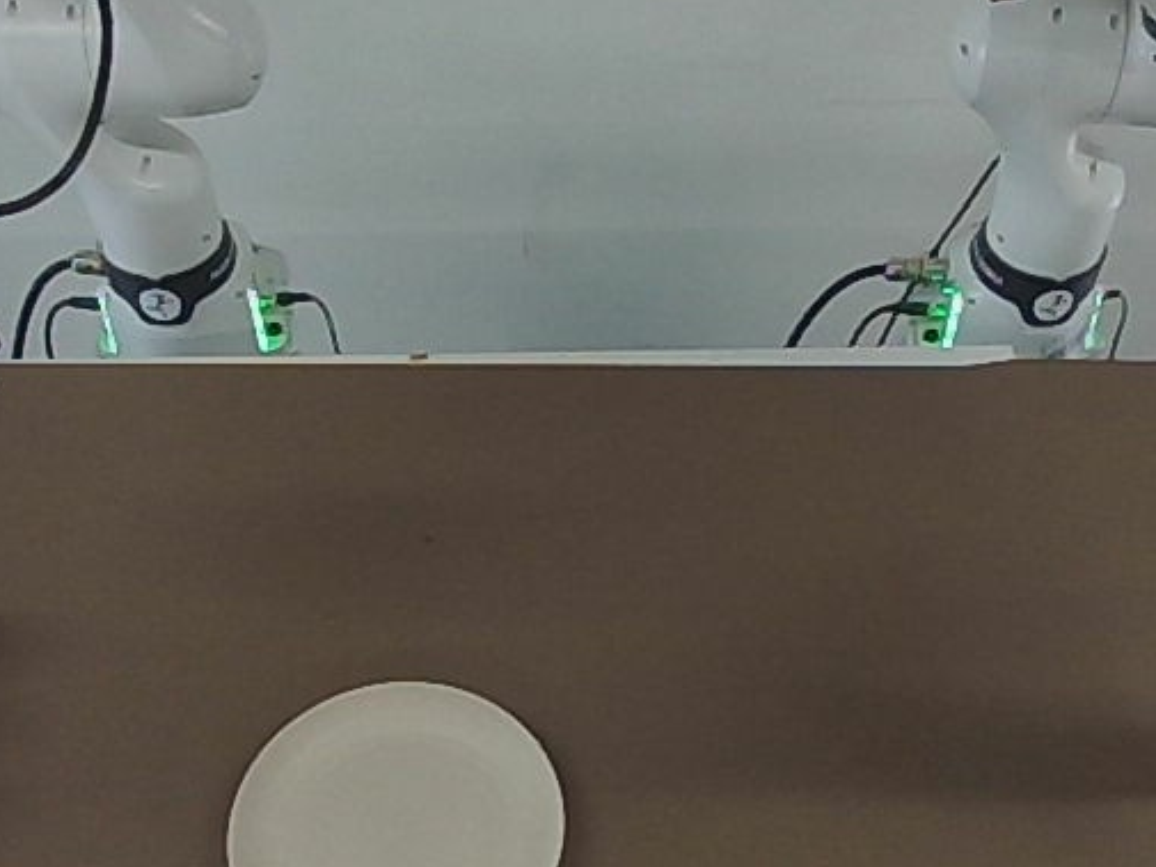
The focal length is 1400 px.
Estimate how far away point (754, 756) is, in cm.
101.8
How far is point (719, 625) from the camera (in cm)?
108.4
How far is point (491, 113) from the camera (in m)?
1.76
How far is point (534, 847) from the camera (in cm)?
96.2
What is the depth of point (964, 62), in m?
1.14
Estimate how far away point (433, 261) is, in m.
1.94
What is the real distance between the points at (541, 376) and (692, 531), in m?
0.22
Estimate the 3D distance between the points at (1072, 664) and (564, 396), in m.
0.48
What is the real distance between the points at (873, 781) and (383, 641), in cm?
38.1
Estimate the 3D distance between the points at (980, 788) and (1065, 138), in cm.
56.1
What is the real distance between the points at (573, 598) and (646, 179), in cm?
94.2
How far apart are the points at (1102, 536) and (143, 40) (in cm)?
84.8
